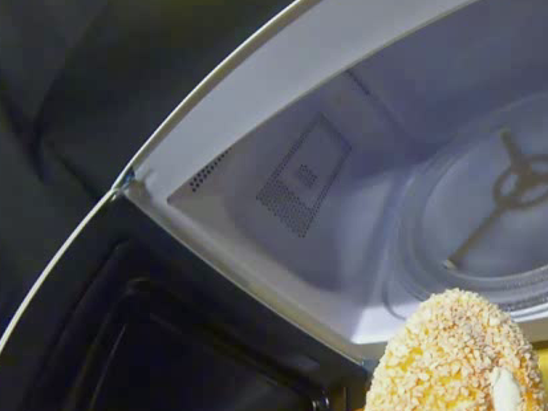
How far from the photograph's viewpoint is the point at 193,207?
244 mm

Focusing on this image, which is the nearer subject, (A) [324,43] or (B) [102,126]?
(A) [324,43]

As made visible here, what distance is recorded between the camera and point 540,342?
0.21 m

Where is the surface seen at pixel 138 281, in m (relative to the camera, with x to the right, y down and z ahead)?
(-0.080, 0.045, 0.232)

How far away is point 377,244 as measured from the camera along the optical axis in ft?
1.14

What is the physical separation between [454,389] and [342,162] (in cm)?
33.7

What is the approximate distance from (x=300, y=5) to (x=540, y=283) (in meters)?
0.20

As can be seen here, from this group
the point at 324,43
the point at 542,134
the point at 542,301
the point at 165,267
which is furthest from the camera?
the point at 542,134

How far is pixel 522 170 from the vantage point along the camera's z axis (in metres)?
0.29

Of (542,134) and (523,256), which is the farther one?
(542,134)

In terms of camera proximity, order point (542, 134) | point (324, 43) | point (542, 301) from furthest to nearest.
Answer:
point (542, 134), point (542, 301), point (324, 43)

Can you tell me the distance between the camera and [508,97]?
1.224 feet

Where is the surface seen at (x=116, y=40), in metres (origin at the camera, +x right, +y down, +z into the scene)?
(-0.267, -0.273, 0.576)

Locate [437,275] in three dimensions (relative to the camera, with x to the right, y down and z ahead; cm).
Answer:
(11.1, 5.5, 27.4)

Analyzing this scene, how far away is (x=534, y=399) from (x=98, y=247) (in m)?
0.21

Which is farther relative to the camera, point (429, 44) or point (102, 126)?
point (102, 126)

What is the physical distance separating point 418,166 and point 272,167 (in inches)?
6.45

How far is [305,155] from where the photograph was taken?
1.253 ft

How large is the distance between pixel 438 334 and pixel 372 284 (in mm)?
204

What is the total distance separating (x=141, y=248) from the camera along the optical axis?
232 millimetres

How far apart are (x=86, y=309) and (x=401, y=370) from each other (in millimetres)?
174

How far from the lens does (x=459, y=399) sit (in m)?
0.10

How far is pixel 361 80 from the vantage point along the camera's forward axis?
44.2cm
